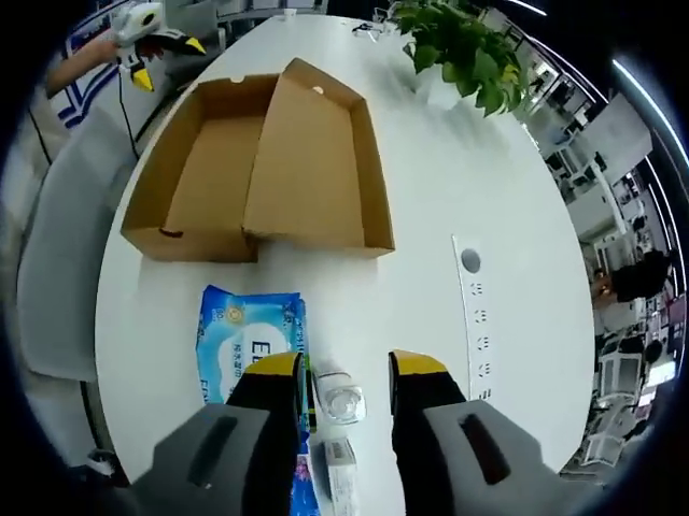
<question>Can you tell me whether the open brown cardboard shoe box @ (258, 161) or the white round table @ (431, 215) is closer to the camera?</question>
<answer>The open brown cardboard shoe box.</answer>
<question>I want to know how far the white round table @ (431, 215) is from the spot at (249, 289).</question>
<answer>Around 28.0 cm.</answer>
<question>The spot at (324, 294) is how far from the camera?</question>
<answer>Around 26.2 cm.</answer>
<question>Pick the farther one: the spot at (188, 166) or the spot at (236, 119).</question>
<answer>The spot at (236, 119).</answer>
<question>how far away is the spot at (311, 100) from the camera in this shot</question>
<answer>Around 30.1 cm.</answer>
